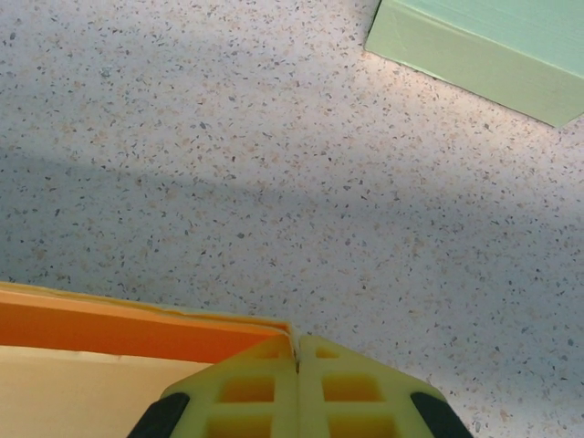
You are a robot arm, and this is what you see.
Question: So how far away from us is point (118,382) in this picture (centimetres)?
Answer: 16.4

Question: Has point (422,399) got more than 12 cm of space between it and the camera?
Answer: Nope.

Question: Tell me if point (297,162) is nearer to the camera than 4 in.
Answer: Nope.

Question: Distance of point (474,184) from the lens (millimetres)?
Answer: 230

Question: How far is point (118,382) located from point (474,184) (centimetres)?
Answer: 23.1

